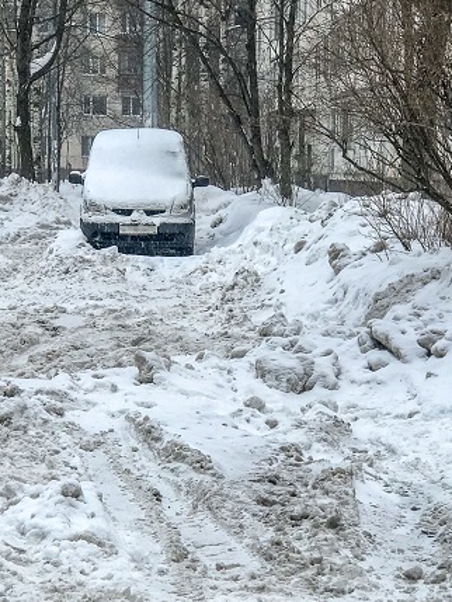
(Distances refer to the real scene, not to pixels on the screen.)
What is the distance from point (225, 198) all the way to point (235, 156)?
163 inches

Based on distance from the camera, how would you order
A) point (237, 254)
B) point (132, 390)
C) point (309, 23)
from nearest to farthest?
point (132, 390) < point (237, 254) < point (309, 23)

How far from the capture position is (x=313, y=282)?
37.8 feet

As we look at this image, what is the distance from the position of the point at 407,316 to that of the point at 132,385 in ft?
7.40

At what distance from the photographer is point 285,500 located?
19.3 ft

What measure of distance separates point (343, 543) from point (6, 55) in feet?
86.8

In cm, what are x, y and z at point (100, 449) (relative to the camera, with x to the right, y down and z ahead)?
(-67, 79, 641)

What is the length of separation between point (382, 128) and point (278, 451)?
4075 mm

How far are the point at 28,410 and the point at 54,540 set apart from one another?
169 centimetres

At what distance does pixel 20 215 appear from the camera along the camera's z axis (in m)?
21.6

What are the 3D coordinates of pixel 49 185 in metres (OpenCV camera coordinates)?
(-3.61, -2.35, 25.28)

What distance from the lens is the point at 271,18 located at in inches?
848

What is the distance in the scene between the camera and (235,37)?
26502 mm

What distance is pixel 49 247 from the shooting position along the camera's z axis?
16458 mm

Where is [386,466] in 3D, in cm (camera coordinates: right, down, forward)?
(87, 89, 654)

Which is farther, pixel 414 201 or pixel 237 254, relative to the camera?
pixel 237 254

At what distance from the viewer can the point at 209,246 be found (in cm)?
1850

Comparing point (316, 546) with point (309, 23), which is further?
point (309, 23)

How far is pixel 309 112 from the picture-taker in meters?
11.7

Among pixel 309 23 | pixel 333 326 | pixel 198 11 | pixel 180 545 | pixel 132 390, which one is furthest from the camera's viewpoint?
pixel 198 11

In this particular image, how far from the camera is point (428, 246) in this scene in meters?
10.7

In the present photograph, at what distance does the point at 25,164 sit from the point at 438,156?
18618 millimetres
